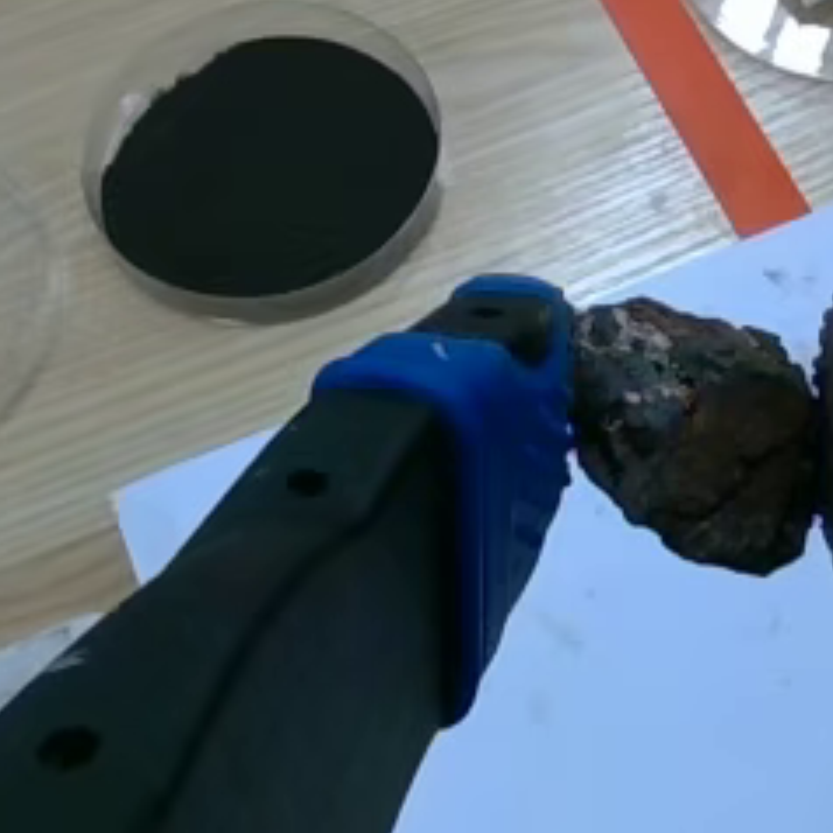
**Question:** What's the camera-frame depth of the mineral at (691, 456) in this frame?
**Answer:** 0.14 m.

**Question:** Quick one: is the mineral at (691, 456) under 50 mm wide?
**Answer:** Yes.

